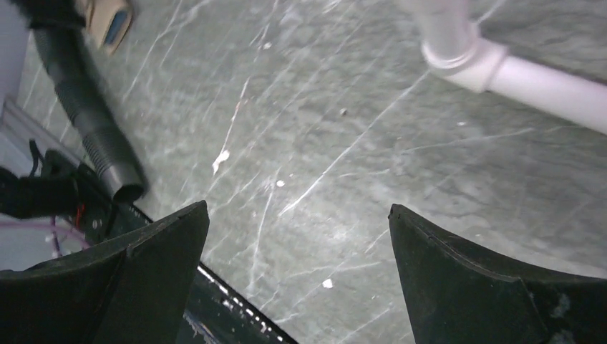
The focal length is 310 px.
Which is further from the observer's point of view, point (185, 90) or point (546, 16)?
point (185, 90)

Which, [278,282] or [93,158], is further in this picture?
[93,158]

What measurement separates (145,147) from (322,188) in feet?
0.858

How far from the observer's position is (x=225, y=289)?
1.149 ft

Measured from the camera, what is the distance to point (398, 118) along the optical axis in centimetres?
26.1

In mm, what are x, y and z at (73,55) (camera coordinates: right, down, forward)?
(-352, -172, 459)

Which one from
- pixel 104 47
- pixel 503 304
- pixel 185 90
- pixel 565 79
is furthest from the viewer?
pixel 104 47

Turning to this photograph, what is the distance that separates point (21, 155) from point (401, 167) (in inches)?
26.77

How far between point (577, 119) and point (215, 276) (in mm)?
357

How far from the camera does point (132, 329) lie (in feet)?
0.283

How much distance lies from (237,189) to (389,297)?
188 mm

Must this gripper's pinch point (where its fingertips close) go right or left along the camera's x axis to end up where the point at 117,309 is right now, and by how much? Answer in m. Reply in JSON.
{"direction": "left", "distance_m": 0.044}

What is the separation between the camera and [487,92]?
23.2cm

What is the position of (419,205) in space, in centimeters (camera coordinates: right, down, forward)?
(9.1, 2.8, 25.4)

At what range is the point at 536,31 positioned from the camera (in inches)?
8.55

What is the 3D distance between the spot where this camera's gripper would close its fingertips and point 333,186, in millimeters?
143

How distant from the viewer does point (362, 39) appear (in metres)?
0.274

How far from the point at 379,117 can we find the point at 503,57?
9.9 cm

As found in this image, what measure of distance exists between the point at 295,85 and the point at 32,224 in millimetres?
568

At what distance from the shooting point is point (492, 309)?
2.57 inches

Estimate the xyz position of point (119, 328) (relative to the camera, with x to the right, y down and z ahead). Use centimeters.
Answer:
(-5.0, 4.2, 8.1)

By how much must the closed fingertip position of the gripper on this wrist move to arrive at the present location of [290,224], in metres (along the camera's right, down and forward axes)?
(-0.013, 0.035, 0.161)

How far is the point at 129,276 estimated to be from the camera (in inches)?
3.35

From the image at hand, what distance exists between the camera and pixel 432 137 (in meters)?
0.249

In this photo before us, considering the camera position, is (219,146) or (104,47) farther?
(104,47)

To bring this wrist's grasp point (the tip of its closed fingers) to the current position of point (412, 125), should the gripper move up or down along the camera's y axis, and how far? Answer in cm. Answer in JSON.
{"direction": "up", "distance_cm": 5.6}

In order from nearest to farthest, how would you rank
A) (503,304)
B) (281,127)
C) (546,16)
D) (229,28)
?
(503,304) < (546,16) < (281,127) < (229,28)
